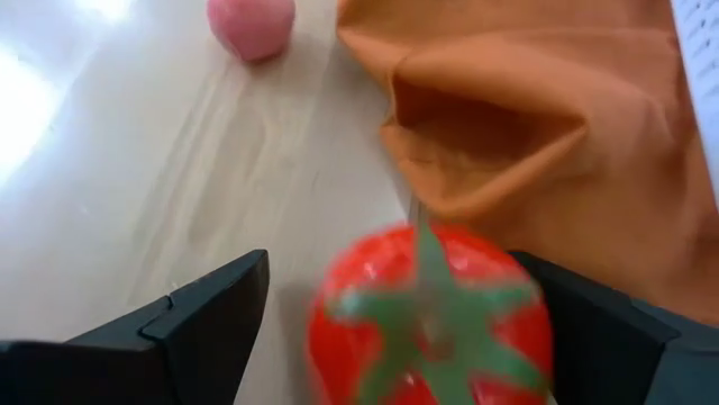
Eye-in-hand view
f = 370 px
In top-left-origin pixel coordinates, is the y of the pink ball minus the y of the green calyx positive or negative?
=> negative
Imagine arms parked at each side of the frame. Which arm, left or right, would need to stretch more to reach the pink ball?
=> right
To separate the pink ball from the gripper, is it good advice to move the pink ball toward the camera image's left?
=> yes
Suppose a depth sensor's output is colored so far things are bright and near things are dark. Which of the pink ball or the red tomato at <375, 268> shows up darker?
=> the red tomato
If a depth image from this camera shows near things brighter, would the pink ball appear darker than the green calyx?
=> yes
